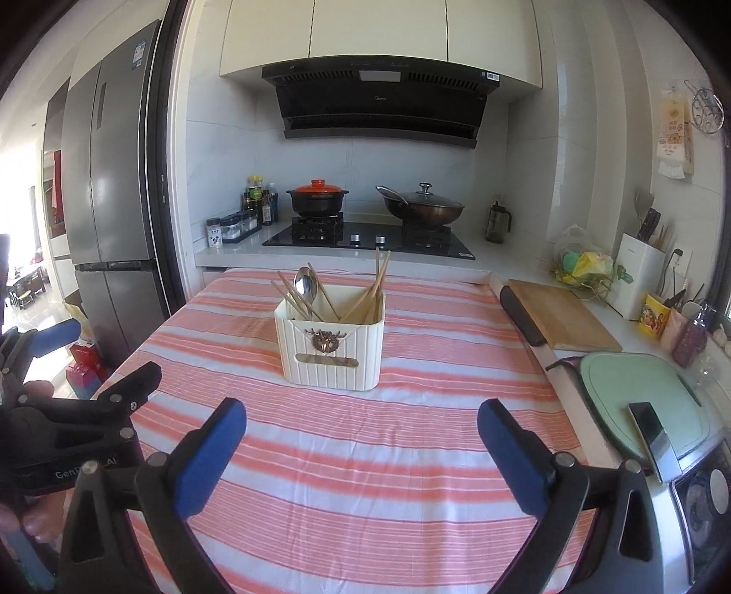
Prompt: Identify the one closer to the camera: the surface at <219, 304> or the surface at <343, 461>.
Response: The surface at <343, 461>.

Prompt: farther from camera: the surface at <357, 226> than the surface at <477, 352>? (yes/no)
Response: Yes.

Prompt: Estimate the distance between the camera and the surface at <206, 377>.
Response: 44 centimeters.

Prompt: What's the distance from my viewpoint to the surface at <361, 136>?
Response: 114 centimeters.

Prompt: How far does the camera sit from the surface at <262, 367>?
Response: 48 centimeters.

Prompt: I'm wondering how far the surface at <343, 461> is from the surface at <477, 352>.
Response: 35 centimeters.

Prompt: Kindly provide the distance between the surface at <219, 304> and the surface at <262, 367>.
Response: 30 centimeters.

